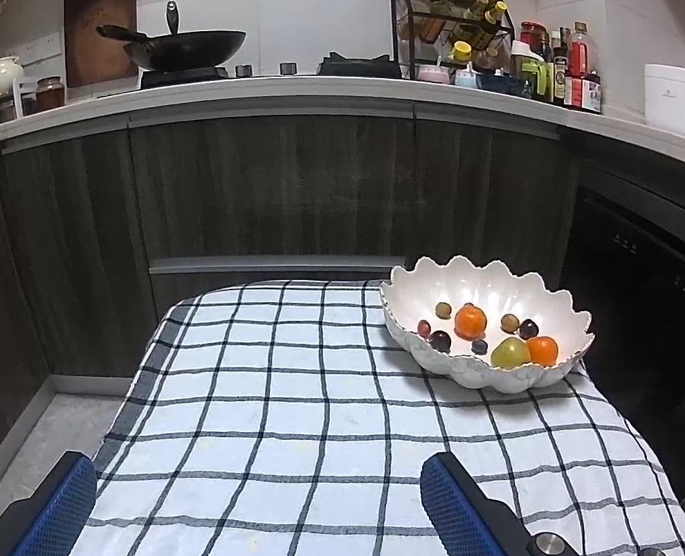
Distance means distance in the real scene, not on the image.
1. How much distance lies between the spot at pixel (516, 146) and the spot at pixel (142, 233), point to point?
34.0 inches.
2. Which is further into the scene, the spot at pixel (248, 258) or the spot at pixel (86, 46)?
The spot at pixel (86, 46).
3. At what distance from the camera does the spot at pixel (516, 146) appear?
34.4 inches.
